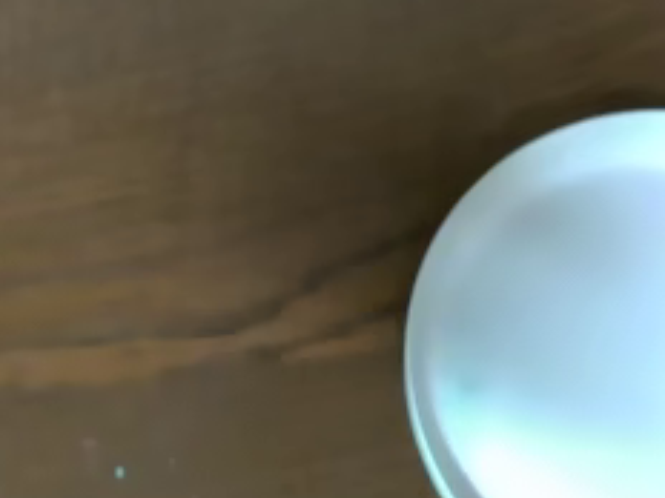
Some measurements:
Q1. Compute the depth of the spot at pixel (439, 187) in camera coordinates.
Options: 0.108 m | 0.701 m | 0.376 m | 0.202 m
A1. 0.376 m

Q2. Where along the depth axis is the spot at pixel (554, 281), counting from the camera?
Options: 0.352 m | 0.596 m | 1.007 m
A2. 0.352 m

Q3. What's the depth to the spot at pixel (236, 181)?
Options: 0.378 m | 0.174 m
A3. 0.378 m

